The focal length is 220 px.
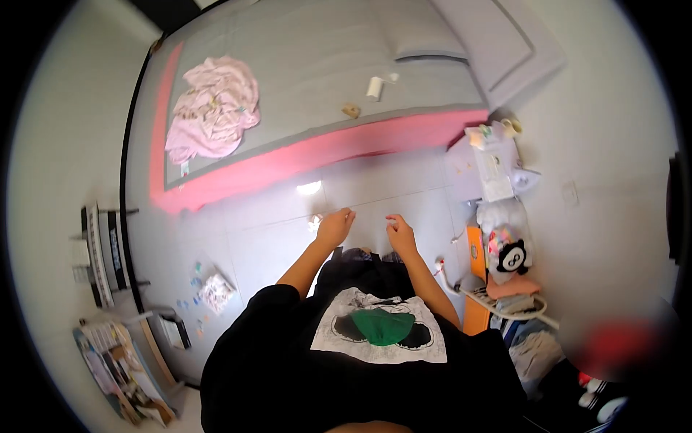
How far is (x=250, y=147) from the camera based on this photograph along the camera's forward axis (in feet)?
3.304

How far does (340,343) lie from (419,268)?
31.1 cm

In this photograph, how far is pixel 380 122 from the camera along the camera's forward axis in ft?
3.451

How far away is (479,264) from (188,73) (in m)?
2.272

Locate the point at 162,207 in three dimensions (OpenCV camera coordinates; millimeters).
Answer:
(-1639, -61, 1489)

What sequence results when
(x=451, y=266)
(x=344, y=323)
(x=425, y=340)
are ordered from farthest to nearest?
(x=451, y=266)
(x=344, y=323)
(x=425, y=340)

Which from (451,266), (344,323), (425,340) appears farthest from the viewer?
(451,266)

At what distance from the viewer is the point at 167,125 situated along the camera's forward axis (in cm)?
104.5

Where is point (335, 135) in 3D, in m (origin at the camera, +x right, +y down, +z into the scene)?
(-0.055, -0.418, 1.101)

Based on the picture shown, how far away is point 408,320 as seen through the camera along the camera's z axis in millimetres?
275

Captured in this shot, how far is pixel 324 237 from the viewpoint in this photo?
49.4 cm

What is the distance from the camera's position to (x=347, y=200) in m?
1.445

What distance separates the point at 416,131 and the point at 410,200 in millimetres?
476

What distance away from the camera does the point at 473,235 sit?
1.289 metres

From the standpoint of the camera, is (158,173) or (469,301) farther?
(158,173)

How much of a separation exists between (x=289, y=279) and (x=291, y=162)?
0.978 metres

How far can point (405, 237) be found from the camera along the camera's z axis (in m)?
0.524

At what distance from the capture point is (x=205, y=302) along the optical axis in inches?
55.30

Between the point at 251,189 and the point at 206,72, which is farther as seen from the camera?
the point at 251,189

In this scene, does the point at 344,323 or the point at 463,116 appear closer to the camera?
the point at 344,323

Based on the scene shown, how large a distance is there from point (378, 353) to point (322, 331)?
7.3 centimetres

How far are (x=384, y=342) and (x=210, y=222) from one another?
1.593 m

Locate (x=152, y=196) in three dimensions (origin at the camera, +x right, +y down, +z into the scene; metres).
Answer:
(-1.870, -0.169, 1.529)
